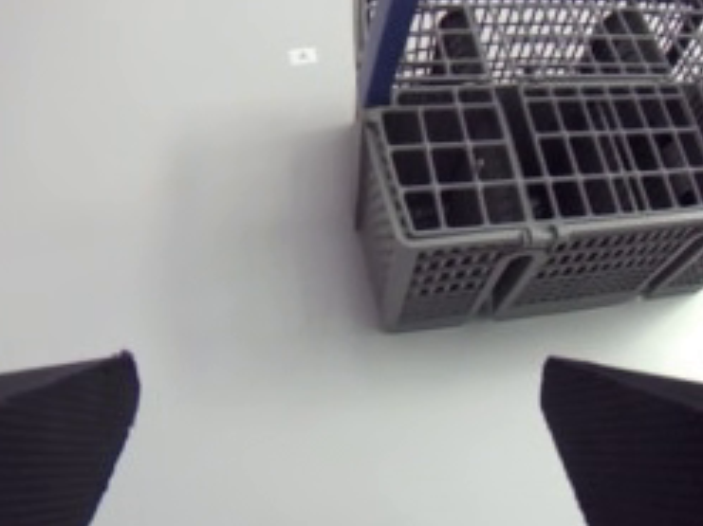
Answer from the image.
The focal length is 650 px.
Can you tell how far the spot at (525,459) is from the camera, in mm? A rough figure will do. 325 mm.
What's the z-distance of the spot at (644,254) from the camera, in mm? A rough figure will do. 294 mm.
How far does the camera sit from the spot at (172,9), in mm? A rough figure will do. 447 mm.
